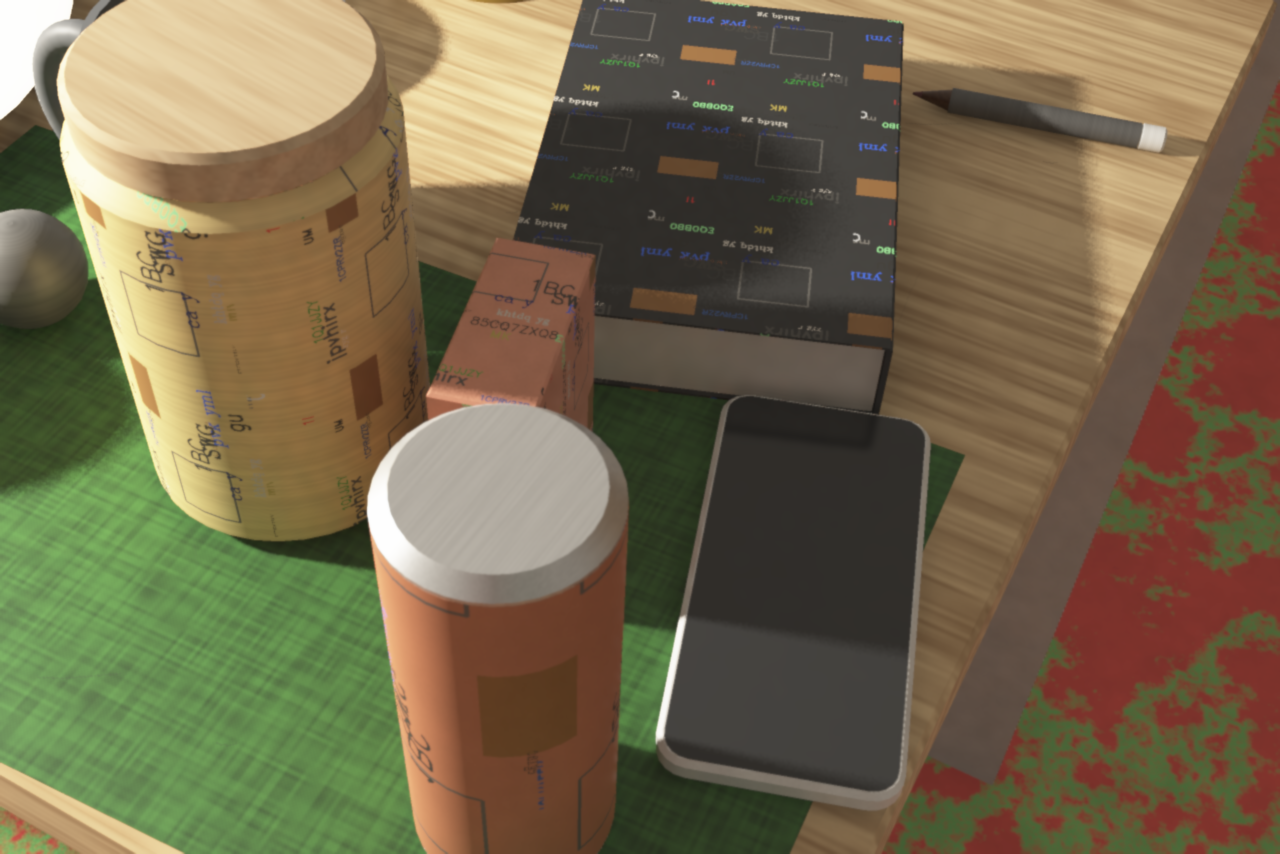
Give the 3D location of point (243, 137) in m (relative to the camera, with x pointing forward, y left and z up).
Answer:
(0.366, 0.094, 0.069)

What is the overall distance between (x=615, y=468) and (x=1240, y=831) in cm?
132.1

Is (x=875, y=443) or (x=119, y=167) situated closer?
(x=119, y=167)

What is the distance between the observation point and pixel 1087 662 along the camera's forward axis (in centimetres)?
157.4

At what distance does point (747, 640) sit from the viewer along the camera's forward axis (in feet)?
1.445

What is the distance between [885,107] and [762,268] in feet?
0.343

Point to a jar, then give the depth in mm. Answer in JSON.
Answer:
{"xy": [252, 250], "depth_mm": 378}

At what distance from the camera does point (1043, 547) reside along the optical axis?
1.226 m

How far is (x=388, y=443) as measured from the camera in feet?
1.491

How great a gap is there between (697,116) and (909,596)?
207mm

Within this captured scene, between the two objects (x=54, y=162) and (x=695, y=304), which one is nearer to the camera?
(x=695, y=304)

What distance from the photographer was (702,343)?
500 mm

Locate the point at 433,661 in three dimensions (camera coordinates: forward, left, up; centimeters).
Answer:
(31.8, 4.3, -4.8)

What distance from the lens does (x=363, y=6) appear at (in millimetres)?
665

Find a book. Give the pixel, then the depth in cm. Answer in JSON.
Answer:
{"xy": [729, 196], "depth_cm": 53.6}

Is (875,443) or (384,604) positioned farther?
(875,443)

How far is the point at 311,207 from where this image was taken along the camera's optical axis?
14.90 inches

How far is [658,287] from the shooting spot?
50.3cm

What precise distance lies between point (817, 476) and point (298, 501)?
0.521ft
